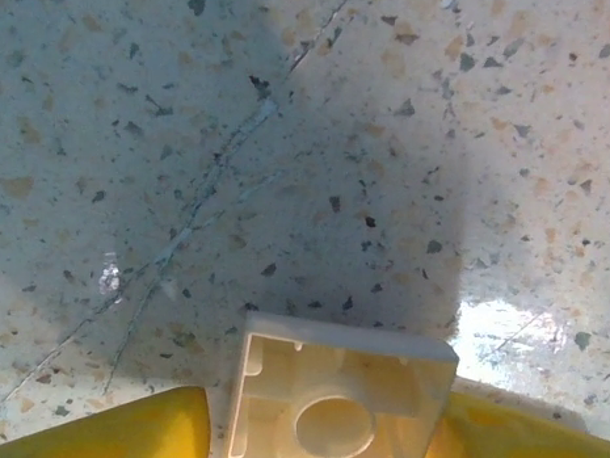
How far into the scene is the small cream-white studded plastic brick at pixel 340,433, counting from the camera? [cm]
The small cream-white studded plastic brick at pixel 340,433 sits about 8.5cm away.

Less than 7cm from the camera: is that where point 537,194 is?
No.

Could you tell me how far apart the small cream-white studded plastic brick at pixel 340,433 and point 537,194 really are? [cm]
Approximately 5.4cm.

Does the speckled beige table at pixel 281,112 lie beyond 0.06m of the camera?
Yes.

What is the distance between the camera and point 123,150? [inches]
Approximately 3.3in.

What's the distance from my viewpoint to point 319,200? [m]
0.089m, roughly.

